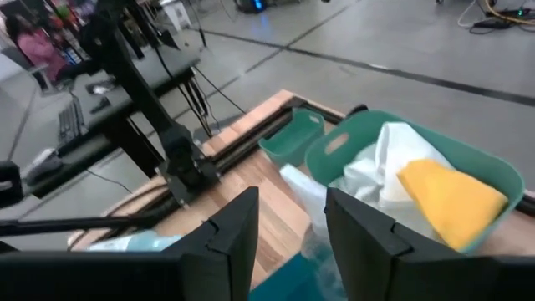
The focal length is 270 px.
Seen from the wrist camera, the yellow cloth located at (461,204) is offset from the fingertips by 25.4 cm to the right.
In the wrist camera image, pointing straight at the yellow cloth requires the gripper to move down.
